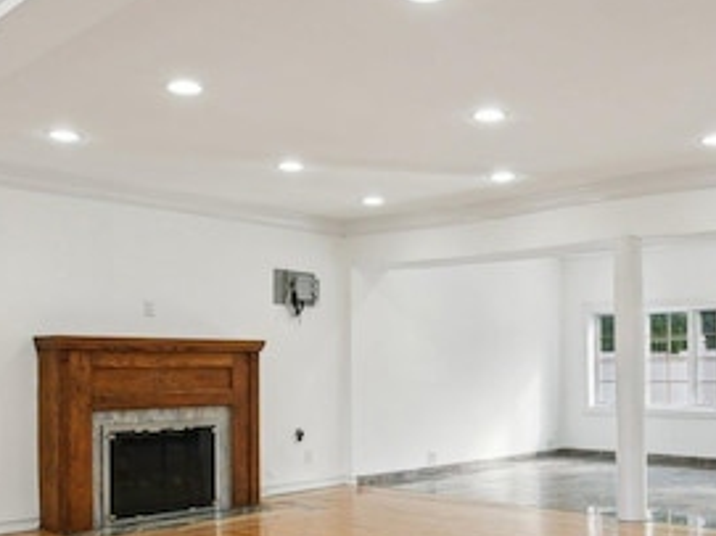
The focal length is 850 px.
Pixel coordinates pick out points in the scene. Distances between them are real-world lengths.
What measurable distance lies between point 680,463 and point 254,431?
533 centimetres

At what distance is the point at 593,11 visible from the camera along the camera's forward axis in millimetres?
3449

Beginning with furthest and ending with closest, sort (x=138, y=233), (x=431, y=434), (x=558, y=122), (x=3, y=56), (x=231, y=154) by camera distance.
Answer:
(x=431, y=434)
(x=138, y=233)
(x=231, y=154)
(x=558, y=122)
(x=3, y=56)

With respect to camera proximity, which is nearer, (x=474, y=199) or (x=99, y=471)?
(x=99, y=471)

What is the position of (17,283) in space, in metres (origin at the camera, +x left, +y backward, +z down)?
(2.45, -6.31, 0.14)

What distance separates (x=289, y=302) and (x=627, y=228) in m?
3.17

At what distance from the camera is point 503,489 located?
7.90 metres

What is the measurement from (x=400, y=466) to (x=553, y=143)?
4461 mm

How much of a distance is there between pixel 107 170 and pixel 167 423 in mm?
1967

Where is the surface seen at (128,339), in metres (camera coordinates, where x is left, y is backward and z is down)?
(1.70, -6.38, 0.55)

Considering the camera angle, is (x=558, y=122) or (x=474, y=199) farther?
(x=474, y=199)

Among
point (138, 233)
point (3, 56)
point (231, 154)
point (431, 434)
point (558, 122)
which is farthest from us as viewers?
point (431, 434)

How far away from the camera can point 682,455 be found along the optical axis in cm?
963

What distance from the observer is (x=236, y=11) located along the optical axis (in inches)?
139

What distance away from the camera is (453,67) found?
162 inches

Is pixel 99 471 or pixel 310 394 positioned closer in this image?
pixel 99 471

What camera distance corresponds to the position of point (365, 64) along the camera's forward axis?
4.11m

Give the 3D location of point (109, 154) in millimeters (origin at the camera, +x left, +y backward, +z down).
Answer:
(1653, -5939, -732)

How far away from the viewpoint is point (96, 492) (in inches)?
243

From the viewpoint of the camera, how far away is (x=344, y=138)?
17.9 ft

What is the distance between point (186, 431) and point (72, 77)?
10.9 ft

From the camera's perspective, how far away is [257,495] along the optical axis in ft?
23.4

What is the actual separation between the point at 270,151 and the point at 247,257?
2.11 metres
